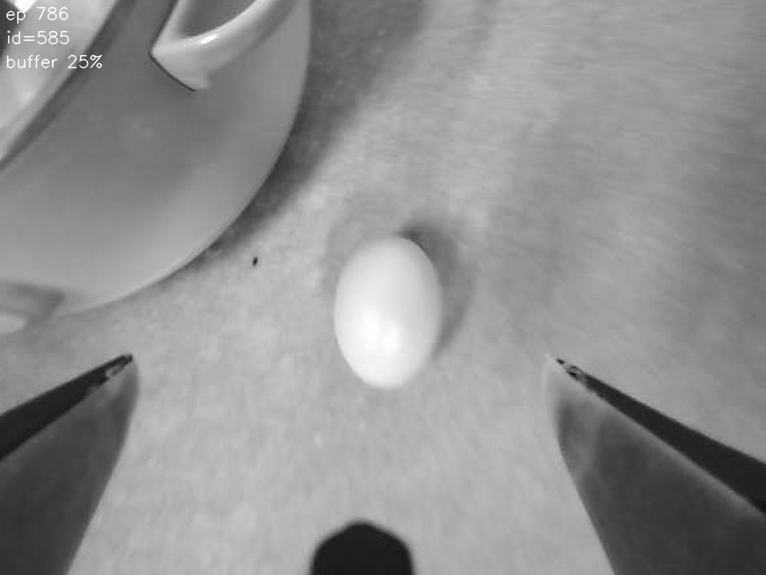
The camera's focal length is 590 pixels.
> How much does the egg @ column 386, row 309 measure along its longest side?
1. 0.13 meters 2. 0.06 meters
2. 0.06 meters
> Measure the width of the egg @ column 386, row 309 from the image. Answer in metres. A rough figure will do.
0.04 meters
